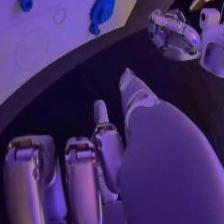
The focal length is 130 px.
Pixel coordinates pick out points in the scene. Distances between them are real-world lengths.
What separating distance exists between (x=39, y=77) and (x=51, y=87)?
0.063m

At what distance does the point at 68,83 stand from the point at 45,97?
7.4 cm

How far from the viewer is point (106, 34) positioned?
35.8 centimetres

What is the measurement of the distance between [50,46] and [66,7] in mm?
65

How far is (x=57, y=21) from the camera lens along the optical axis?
185 millimetres

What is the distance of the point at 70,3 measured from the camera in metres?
0.177

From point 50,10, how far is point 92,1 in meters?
0.088

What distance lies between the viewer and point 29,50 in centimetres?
17.6

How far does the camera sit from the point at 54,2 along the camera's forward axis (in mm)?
153

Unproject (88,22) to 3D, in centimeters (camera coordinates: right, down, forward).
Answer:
(-5.6, -15.4, 25.3)

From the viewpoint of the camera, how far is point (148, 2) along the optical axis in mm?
381

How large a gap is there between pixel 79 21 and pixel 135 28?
0.350m

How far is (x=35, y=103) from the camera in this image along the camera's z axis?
0.294 m

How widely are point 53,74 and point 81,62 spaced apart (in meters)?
0.099

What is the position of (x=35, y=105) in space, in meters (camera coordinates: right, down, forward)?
(-0.192, -0.016, 0.293)

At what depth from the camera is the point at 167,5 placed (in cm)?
53.2

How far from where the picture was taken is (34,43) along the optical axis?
17.6cm

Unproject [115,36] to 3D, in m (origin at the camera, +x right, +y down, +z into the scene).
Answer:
(0.007, -0.215, 0.428)
